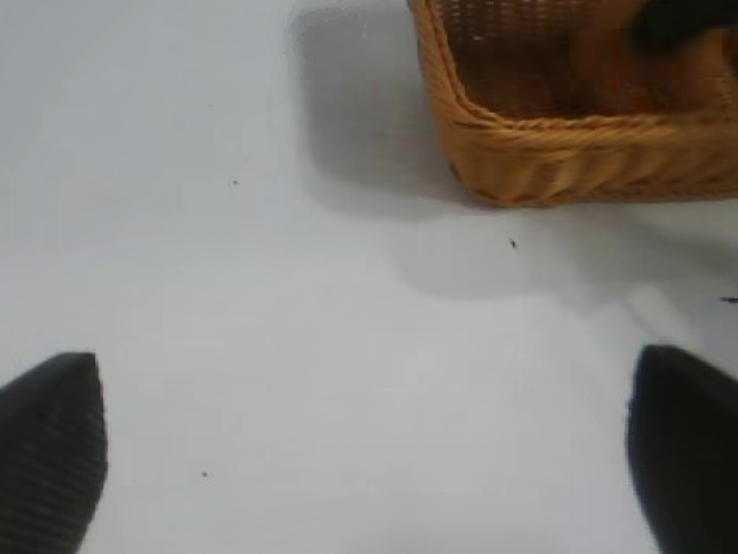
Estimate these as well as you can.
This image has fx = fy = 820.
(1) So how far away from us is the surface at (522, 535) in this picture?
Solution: That's 36.5 cm.
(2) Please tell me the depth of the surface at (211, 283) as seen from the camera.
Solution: Close to 43.0 cm.
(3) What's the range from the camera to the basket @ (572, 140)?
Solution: It's roughly 39.5 cm from the lens.
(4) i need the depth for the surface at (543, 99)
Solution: Depth: 53.0 cm.
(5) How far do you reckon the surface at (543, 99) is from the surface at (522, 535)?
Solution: The distance is about 28.6 cm.
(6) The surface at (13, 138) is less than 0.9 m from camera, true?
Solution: yes
